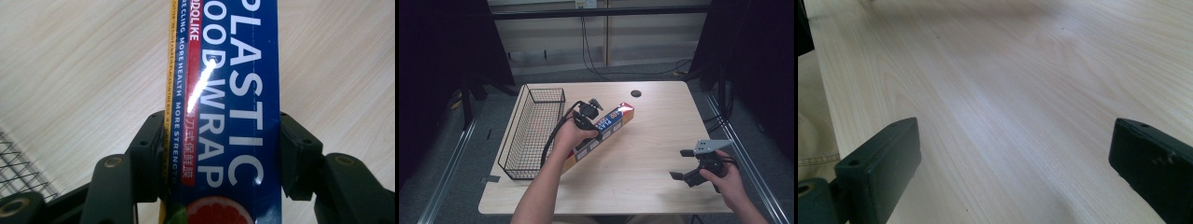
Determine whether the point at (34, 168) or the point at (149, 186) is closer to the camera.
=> The point at (149, 186) is nearer the lens.
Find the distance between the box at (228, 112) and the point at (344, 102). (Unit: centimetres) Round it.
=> Around 20 cm, point to point.
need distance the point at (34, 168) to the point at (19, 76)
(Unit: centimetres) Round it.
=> I'd say 9 cm.
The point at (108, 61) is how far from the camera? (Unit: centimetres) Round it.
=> Somewhere near 21 cm.
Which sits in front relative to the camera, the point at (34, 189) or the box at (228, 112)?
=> The box at (228, 112) is nearer the lens.
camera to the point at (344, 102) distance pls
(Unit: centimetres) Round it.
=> Roughly 22 cm.
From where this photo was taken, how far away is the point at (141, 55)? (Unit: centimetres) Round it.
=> Approximately 21 cm.
